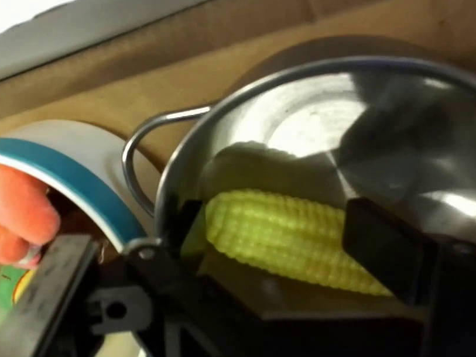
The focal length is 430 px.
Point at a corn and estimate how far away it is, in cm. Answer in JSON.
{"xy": [293, 241], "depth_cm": 15.7}
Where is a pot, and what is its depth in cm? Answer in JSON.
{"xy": [315, 128], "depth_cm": 16.2}
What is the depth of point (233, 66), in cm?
17.2
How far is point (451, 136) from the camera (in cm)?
14.4
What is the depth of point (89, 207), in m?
0.15
